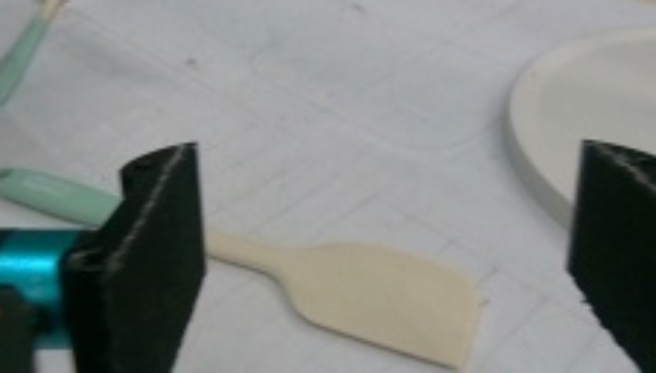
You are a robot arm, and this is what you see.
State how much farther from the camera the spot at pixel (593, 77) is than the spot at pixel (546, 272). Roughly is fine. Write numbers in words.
eight centimetres
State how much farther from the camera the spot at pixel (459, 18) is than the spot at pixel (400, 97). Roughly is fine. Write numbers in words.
seven centimetres
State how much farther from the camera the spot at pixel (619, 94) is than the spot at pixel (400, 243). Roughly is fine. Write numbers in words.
six centimetres
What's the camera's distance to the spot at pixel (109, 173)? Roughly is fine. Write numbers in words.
twenty-eight centimetres
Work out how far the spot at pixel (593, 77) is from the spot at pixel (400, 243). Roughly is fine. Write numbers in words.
fourteen centimetres
